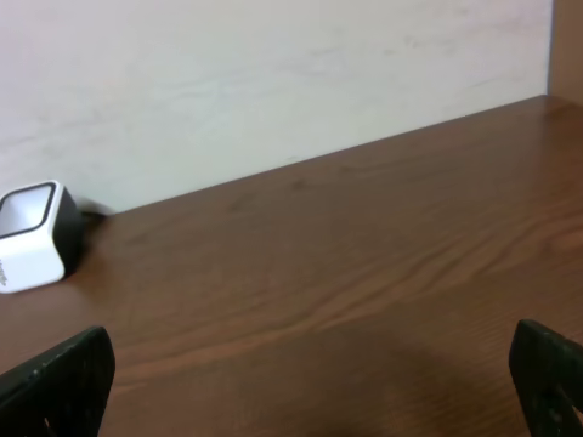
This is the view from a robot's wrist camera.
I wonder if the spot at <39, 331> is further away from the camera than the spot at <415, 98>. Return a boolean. false
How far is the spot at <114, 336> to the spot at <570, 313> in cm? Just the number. 37.5
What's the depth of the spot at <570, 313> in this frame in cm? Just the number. 27.3
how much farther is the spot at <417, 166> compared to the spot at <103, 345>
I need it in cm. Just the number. 42.2
